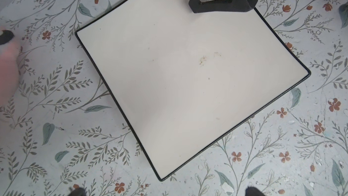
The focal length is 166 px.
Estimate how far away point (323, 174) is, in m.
0.216
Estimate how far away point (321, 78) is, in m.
0.228
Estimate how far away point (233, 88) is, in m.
0.221
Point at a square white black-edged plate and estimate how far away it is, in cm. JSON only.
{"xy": [189, 77], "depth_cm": 22.6}
